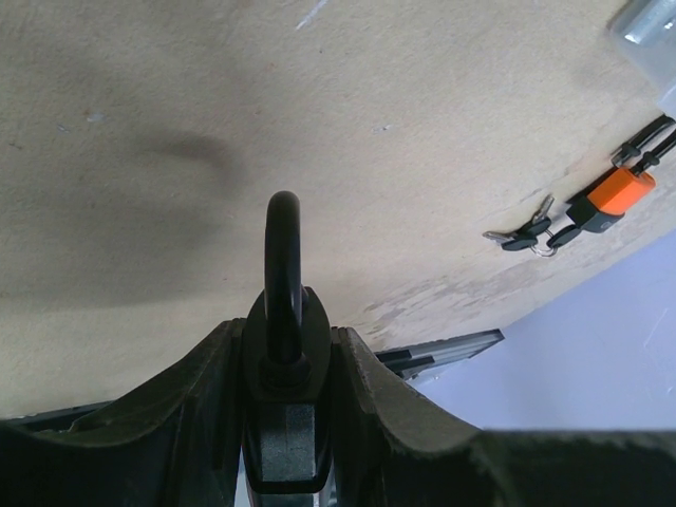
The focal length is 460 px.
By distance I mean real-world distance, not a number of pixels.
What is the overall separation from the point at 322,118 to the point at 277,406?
0.278 feet

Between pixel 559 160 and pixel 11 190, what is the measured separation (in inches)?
9.59

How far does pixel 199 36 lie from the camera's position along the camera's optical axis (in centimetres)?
9.9

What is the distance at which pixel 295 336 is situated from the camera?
0.11 metres

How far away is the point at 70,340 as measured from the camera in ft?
0.62

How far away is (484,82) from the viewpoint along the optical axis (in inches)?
6.27

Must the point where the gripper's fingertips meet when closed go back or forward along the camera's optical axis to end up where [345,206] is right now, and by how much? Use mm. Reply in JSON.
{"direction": "forward", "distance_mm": 44}

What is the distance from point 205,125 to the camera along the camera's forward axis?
12.2 centimetres

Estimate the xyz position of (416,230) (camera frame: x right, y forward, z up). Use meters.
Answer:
(0.042, 0.245, 0.012)

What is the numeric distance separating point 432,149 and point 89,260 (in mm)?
133

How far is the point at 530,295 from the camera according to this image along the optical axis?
570 millimetres

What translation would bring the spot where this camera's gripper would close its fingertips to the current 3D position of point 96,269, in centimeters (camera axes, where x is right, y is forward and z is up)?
(-7.0, 0.8, 2.0)

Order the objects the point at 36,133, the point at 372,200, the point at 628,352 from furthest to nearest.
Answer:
1. the point at 628,352
2. the point at 372,200
3. the point at 36,133

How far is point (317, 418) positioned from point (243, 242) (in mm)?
89

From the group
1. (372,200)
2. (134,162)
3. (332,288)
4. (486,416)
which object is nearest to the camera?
(134,162)

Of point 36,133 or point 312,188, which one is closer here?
point 36,133

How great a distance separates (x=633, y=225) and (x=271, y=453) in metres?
0.48

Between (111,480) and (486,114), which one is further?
(486,114)

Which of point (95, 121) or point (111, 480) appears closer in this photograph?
point (111, 480)

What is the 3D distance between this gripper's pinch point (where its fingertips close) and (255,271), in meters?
0.07

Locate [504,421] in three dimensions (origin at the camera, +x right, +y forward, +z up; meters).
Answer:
(0.274, 0.760, -0.279)

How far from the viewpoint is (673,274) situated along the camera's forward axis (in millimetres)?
620

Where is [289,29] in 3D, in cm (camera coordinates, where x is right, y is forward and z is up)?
(-1.2, 10.8, 5.4)

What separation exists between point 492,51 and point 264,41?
3.09 inches

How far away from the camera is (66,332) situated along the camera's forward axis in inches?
7.16

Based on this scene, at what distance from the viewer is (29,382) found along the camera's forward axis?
20.8 centimetres

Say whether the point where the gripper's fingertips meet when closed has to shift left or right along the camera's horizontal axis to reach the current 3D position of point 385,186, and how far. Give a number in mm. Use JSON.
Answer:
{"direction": "right", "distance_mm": 35}
